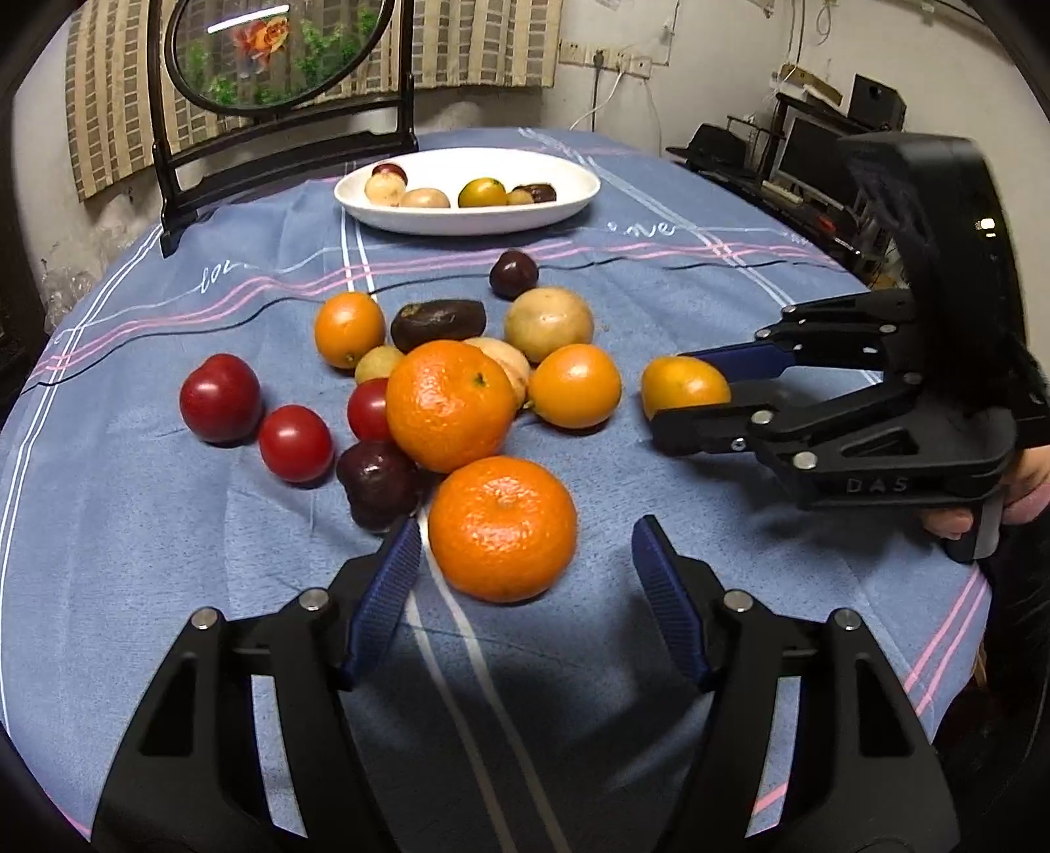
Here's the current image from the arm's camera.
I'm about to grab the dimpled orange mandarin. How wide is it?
~0.043 metres.

